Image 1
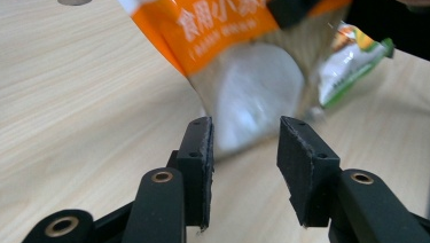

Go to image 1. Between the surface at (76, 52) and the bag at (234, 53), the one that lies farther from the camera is the surface at (76, 52).
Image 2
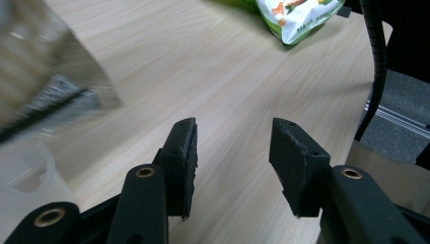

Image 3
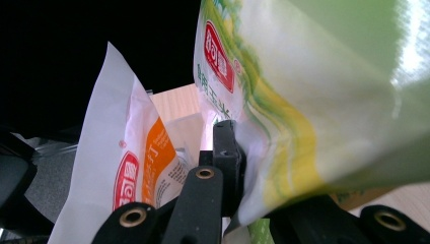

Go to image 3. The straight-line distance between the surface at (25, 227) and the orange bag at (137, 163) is 44.8cm.
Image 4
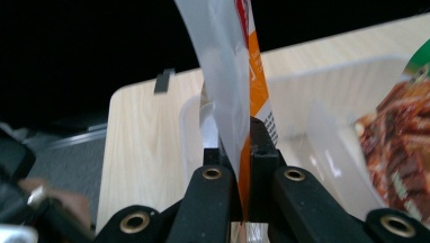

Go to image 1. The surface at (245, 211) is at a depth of 18.2cm.
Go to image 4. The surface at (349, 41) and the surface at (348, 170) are 25.3cm apart.
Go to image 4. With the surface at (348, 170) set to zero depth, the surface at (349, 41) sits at 14.5cm.
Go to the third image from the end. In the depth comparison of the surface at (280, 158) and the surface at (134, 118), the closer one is the surface at (280, 158).
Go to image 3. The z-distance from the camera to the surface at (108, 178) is 12.4cm.
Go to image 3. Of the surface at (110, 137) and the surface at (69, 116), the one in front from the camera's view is the surface at (110, 137).
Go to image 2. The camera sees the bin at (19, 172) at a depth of 16.0cm.
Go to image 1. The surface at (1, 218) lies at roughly 17.0cm from the camera.
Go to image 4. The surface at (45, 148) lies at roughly 120.3cm from the camera.
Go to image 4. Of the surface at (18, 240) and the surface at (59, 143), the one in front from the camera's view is the surface at (18, 240).
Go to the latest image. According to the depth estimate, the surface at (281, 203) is 6.6cm from the camera.
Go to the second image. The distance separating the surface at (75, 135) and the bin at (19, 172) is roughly 4.3cm.
